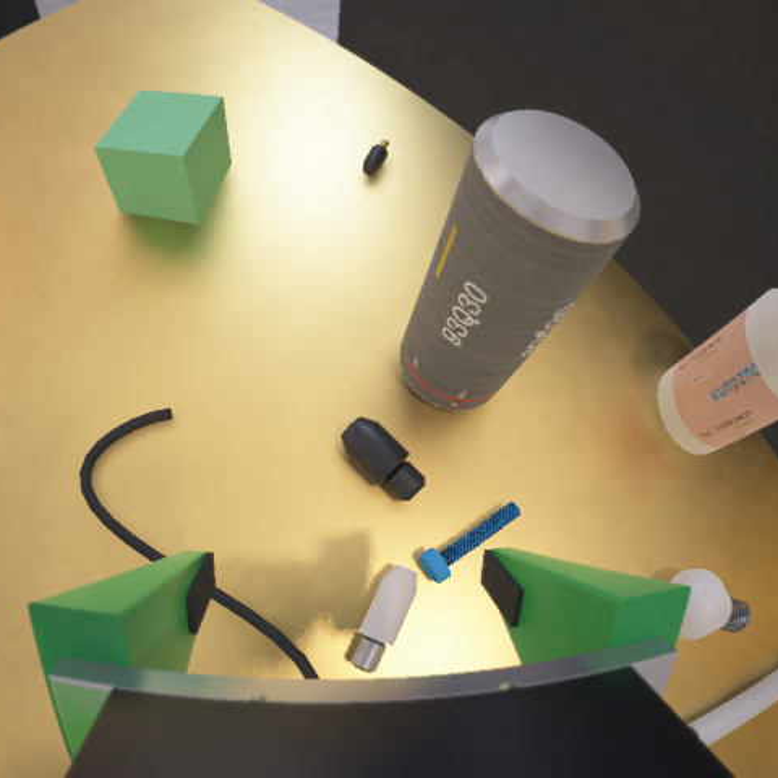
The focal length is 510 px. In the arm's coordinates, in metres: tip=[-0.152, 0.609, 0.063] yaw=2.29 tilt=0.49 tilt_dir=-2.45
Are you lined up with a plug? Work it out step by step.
Plug: at (384, 616)
Going straight down, the gripper lands at: (330, 579)
Gap right in the picture ≈ 0.020 m
Gap up in the picture ≈ -0.015 m
Picture right, in the arm's axes = (cos(yaw), sin(yaw)) = (cos(2.29), sin(2.29)) = (-0.659, 0.752)
Picture up, in the arm's axes = (-sin(yaw), cos(yaw)) = (-0.752, -0.659)
Move = gap right * picture right + gap up * picture up = 0.020 * (-0.659, 0.752) + (-0.015) * (-0.752, -0.659) = (-0.002, 0.025) m
Goal = tip + move = (-0.152, 0.609) + (-0.002, 0.025) = (-0.154, 0.634) m
Distance to move = sqrt((-0.002)^2 + 0.025^2) = 0.025 m
Lined up (within 0.02 m)? 0.025 >= 0.02, so no
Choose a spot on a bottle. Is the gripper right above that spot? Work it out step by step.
Bottle: at (752, 368)
Going straight down, the gripper lands at: (330, 579)
Gap right in the picture ≈ 0.183 m
Gap up in the picture ≈ 0.070 m
Picture right, in the arm's axes = (cos(yaw), sin(yaw)) = (cos(2.29), sin(2.29)) = (-0.659, 0.752)
Picture up, in the arm's axes = (-sin(yaw), cos(yaw)) = (-0.752, -0.659)
Move = gap right * picture right + gap up * picture up = 0.183 * (-0.659, 0.752) + 0.070 * (-0.752, -0.659) = (-0.173, 0.091) m
Goal = tip + move = (-0.152, 0.609) + (-0.173, 0.091) = (-0.325, 0.700) m
Distance to move = sqrt((-0.173)^2 + 0.091^2) = 0.195 m
Lined up (within 0.02 m)? 0.195 >= 0.02, so no
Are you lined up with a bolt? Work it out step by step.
Bolt: at (465, 542)
Going straight down, the gripper lands at: (330, 579)
Gap right in the picture ≈ 0.056 m
Gap up in the picture ≈ 0.014 m
Picture right, in the arm's axes = (cos(yaw), sin(yaw)) = (cos(2.29), sin(2.29)) = (-0.659, 0.752)
Picture up, in the arm's axes = (-sin(yaw), cos(yaw)) = (-0.752, -0.659)
Move = gap right * picture right + gap up * picture up = 0.056 * (-0.659, 0.752) + 0.014 * (-0.752, -0.659) = (-0.047, 0.033) m
Goal = tip + move = (-0.152, 0.609) + (-0.047, 0.033) = (-0.199, 0.642) m
Distance to move = sqrt((-0.047)^2 + 0.033^2) = 0.057 m
Lined up (within 0.02 m)? 0.057 >= 0.02, so no
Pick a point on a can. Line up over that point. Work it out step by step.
Can: at (514, 253)
Going straight down, the gripper lands at: (330, 579)
Gap right in the picture ≈ 0.044 m
Gap up in the picture ≈ 0.079 m
Picture right, in the arm's axes = (cos(yaw), sin(yaw)) = (cos(2.29), sin(2.29)) = (-0.659, 0.752)
Picture up, in the arm's axes = (-sin(yaw), cos(yaw)) = (-0.752, -0.659)
Move = gap right * picture right + gap up * picture up = 0.044 * (-0.659, 0.752) + 0.079 * (-0.752, -0.659) = (-0.088, -0.019) m
Goal = tip + move = (-0.152, 0.609) + (-0.088, -0.019) = (-0.240, 0.590) m
Distance to move = sqrt((-0.088)^2 + (-0.019)^2) = 0.090 m
Lined up before the move (within 0.02 m)? 0.090 >= 0.02, so no
